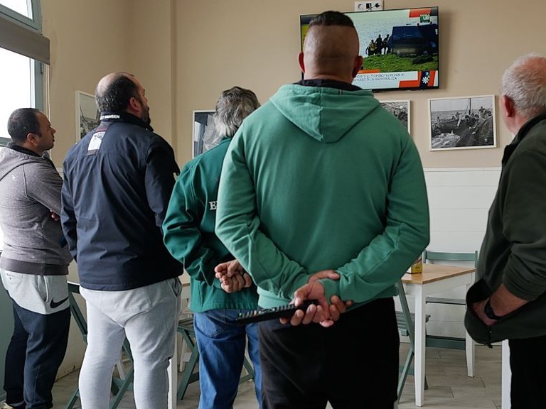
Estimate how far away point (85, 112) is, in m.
4.29
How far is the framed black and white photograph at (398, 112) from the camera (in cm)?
490.2
